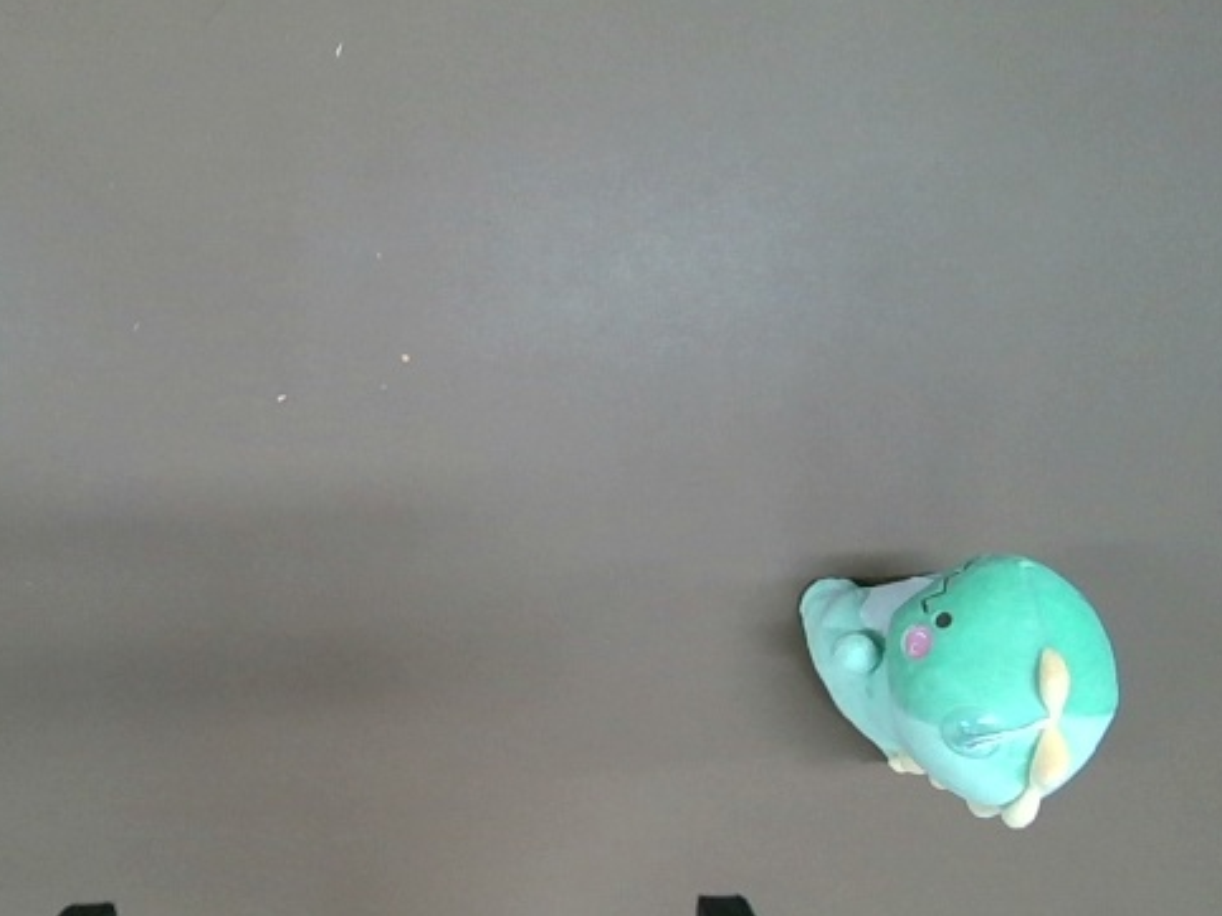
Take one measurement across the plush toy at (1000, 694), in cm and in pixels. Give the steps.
Actual span ≈ 13.9 cm
Endpoints: (890, 584), (1076, 770)
Apparent span = √((1076 − 890)² + (770 − 584)²) = 263 px
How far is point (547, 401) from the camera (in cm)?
60.6
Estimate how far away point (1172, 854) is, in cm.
65.7
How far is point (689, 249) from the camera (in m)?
0.586
